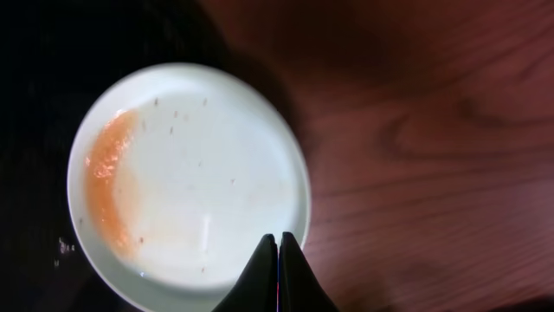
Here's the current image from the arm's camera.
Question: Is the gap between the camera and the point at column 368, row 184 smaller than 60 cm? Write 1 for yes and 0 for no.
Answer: 1

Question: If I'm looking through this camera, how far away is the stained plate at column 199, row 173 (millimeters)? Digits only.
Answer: 211

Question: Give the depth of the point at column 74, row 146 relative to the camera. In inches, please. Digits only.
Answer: 8.1

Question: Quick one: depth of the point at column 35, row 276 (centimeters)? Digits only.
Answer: 24.1

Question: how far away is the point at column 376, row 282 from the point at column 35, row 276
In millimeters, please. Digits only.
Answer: 300

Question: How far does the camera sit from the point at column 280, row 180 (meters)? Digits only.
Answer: 0.192

